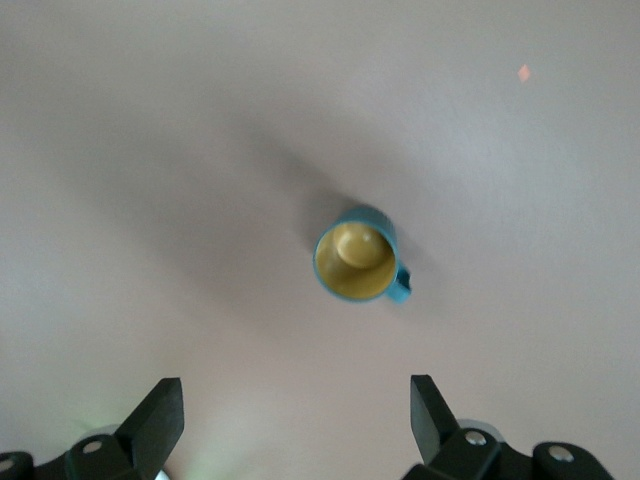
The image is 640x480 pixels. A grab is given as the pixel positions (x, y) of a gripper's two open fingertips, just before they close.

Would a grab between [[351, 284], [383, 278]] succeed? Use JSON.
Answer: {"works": false, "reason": "too_narrow"}

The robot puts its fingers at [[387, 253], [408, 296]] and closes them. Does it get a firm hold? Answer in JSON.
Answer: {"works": false, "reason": "slips"}

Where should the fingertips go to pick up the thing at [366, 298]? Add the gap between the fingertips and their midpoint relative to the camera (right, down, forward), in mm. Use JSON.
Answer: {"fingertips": [[328, 294], [409, 268]], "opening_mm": 89, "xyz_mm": [46, 41, 397]}

